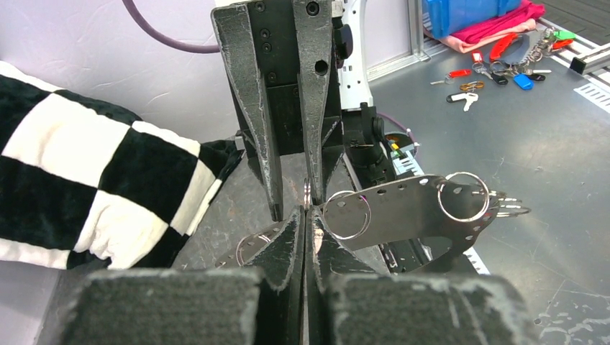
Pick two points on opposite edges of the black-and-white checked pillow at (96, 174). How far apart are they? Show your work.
True span ≈ 34.3 cm
Opposite edges: (64, 268), (120, 107)
Apparent span = √((120 - 64)² + (268 - 107)²) = 170 px
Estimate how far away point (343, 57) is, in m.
0.329
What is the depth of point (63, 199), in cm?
53.0
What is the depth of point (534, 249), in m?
0.448
